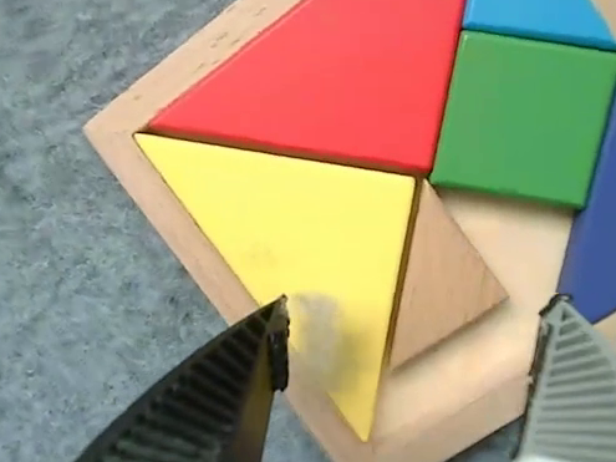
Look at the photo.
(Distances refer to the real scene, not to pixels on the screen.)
the spot at pixel x=179, y=145 to the spot at pixel x=202, y=282 straight line:
3.5 centimetres
3D dist the spot at pixel x=212, y=143 to the spot at pixel x=355, y=202:
3.8 centimetres
range to the spot at pixel x=355, y=202:
13.5 centimetres
